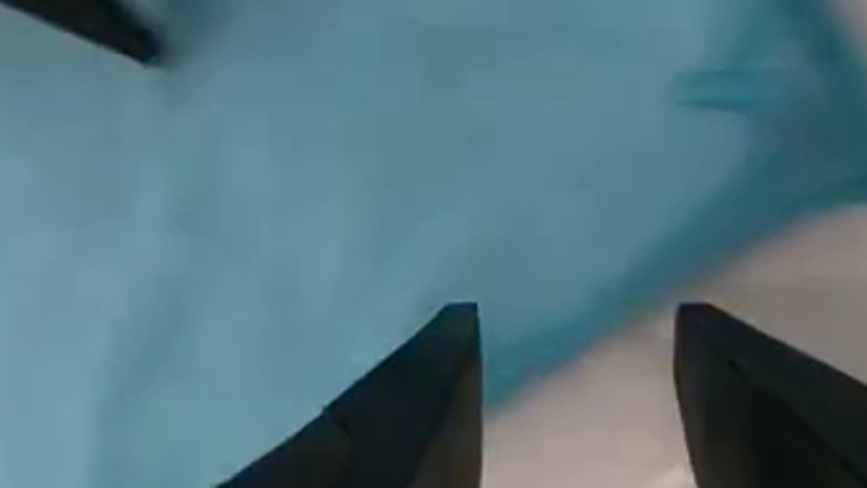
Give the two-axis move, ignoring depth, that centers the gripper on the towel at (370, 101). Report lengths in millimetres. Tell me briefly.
Roughly 40 millimeters to the left and 16 millimeters up.
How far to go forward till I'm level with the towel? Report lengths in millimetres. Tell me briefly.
84 millimeters in the pointing direction.
